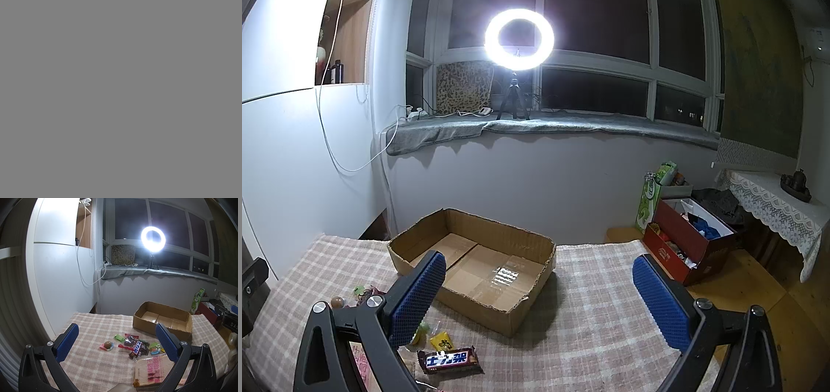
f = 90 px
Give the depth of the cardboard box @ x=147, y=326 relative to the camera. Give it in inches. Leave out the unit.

13.3

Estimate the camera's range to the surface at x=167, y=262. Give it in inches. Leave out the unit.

54.4

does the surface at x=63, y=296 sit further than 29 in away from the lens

No

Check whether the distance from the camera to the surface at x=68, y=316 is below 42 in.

Yes

